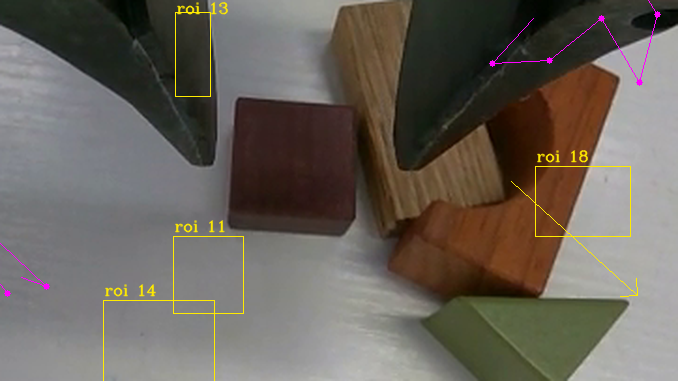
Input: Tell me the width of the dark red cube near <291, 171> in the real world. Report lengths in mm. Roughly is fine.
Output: 29
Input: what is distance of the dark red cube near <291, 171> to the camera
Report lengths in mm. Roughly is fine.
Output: 175
